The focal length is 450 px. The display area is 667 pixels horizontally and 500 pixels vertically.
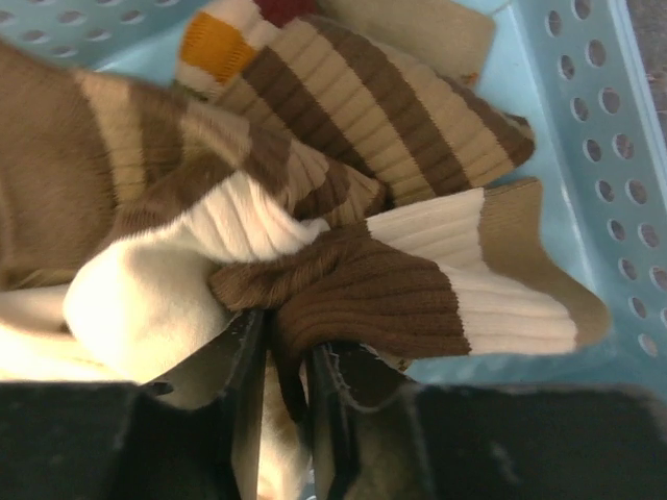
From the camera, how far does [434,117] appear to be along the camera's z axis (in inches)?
5.18

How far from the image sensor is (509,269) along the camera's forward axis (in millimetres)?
151

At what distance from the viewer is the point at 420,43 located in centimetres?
17.1

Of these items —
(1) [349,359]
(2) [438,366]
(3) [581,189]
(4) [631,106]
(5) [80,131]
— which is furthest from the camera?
(2) [438,366]

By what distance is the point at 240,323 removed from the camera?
0.111 metres

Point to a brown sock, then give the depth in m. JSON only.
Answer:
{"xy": [361, 297], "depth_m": 0.112}

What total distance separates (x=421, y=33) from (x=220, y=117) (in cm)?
9.5

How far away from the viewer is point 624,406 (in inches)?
1.39

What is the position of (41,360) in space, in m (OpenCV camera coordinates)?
(-0.081, 0.031, 0.116)

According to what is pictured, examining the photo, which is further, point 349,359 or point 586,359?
point 586,359

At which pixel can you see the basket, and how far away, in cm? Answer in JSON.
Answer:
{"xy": [643, 208], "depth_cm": 15.0}

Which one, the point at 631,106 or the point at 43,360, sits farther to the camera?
the point at 631,106

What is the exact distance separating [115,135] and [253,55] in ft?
0.157

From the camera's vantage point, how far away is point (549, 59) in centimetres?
16.7

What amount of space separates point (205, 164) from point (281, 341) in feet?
0.158

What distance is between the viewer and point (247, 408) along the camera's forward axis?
3.00 inches

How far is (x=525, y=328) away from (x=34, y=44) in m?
0.185

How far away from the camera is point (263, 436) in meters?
0.110

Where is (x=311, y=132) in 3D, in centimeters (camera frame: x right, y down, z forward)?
(-0.7, -3.5, 13.4)
